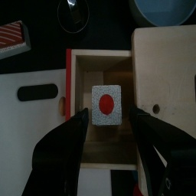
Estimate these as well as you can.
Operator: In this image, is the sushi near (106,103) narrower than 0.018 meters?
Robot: no
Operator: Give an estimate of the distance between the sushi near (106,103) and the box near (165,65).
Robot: approx. 0.081 meters
